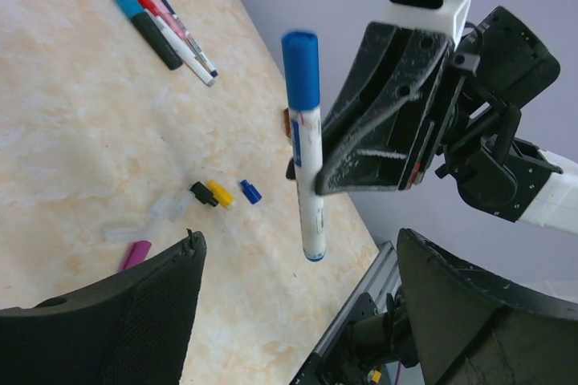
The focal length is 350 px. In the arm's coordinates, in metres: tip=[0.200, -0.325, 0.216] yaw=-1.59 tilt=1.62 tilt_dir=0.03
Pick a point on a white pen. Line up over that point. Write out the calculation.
White pen: at (299, 42)
Going straight down, the gripper lands at: (90, 350)
Gap right in the picture: about -0.048 m (measured in the arm's xy plane; from this camera angle, the point appears right of the landing spot)
Gap up in the picture: about 0.052 m
Picture right, in the arm's axes = (cos(yaw), sin(yaw)) = (cos(-1.59), sin(-1.59)) = (-0.019, -1.000)
Picture up, in the arm's axes = (-sin(yaw), cos(yaw)) = (1.000, -0.019)
Move = gap right * picture right + gap up * picture up = -0.048 * (-0.019, -1.000) + 0.052 * (1.000, -0.019) = (0.053, 0.047) m
New position = tip + move = (0.200, -0.325) + (0.053, 0.047) = (0.253, -0.278) m
Length of the move = sqrt(0.053^2 + 0.047^2) = 0.071 m
Lined up before the move (within 0.02 m)? 0.071 >= 0.02, so no
